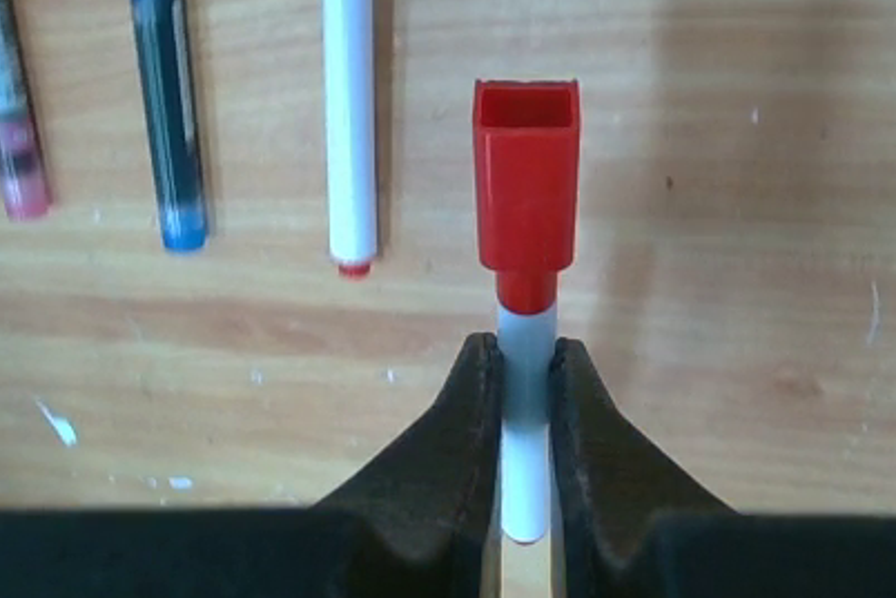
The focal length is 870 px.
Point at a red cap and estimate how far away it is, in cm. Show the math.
Pixel: (527, 123)
Endpoints: (478, 198), (576, 198)
Span in the image = 576 - 478 = 98 px
Real span: about 1.3 cm
Distance from the camera = focal length * real span / span in the image = 870 * 1.3 / 98 = 11.5 cm
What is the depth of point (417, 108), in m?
0.175
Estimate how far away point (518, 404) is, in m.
0.137
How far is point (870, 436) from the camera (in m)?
0.174
